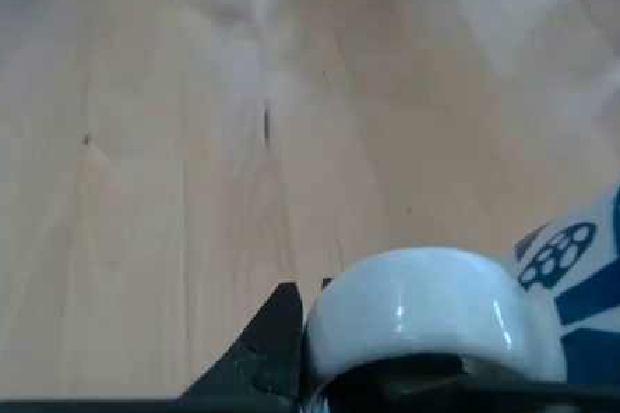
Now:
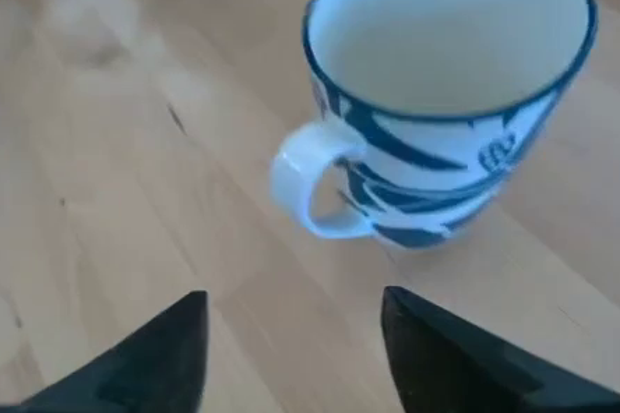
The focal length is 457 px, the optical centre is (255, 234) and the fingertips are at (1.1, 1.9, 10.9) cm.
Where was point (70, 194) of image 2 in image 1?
[100, 137]
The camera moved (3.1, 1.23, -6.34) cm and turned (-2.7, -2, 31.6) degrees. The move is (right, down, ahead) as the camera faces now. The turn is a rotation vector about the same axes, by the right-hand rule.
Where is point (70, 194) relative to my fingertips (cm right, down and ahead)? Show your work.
Match in image 1: (100, 137)
Lens distortion: small
Without the rotation = (100, 137) rotated by (2.7, 2, -31.6) degrees = (83, 208)
Disparity in y = 208 - 194 = 14 px
Pixels from centre = 208 - 234 = -26 px
Depth = (focal length × move down - pixels from centre × move ahead) / disparity = (457 × 1.23 - (-26) × (-6.34)) / 14 = (562.11 - 164.84) / 14 = 397.27 / 14 = 28.4 cm
Right of the camera = (x - centre x) × depth / focal length = (70 - 255) × 28.4 / 457 = -11.5 cm
Down from the camera = (y - centre y) × depth / focal length = (194 - 234) × 28.4 / 457 = -2.5 cm
Offset = (right, down, depth) - fingertips = (-11.5, -2.5, 28.4) - (1.1, 1.9, 10.9) = (-12.6, -4.4, 17.5) cm
Is that point where the fingertips would close? no
